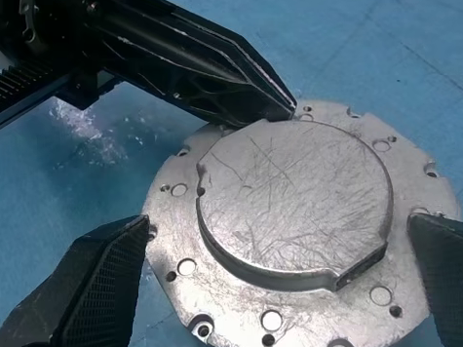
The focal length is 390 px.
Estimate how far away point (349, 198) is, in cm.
10.7
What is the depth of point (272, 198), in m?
0.111
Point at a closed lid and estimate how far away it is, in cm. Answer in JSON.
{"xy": [293, 199], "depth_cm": 11.0}
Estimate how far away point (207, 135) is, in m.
0.139
